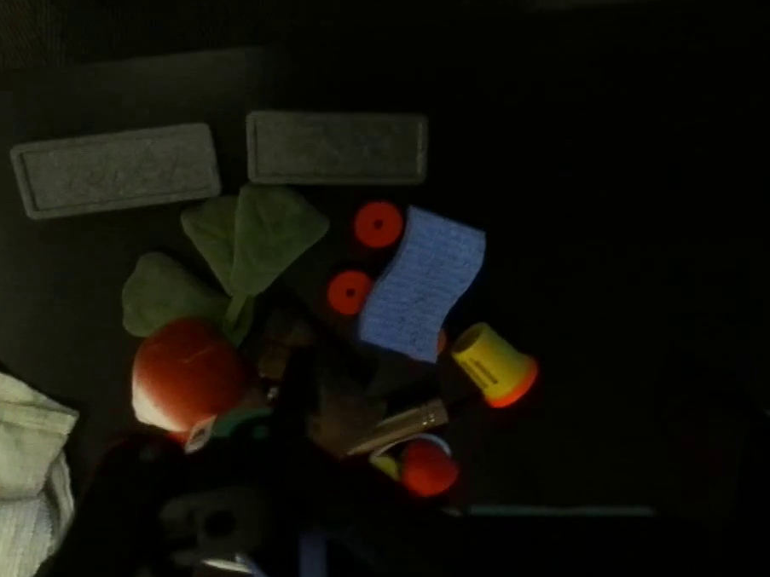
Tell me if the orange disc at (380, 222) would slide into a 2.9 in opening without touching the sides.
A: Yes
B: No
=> A
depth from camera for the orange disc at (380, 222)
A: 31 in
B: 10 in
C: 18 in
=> C
